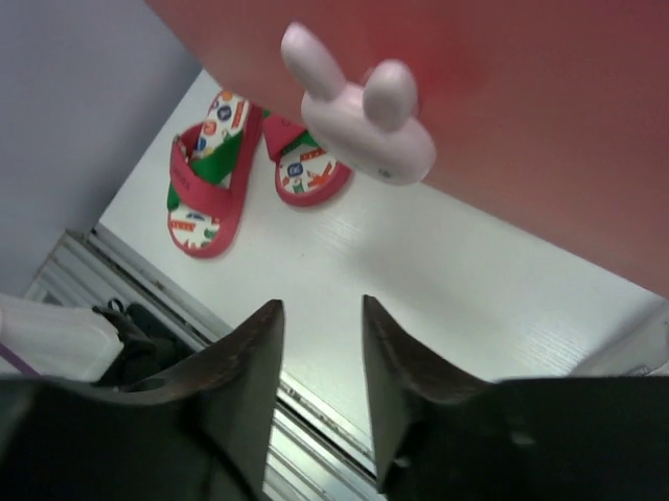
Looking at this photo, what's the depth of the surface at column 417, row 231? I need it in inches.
20.6 inches
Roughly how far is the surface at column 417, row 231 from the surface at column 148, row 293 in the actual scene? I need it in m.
0.398 metres
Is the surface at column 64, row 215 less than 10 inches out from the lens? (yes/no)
No
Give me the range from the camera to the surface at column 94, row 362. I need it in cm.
40.8 centimetres
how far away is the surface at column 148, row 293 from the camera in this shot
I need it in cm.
60.6 centimetres
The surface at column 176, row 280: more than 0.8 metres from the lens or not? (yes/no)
No
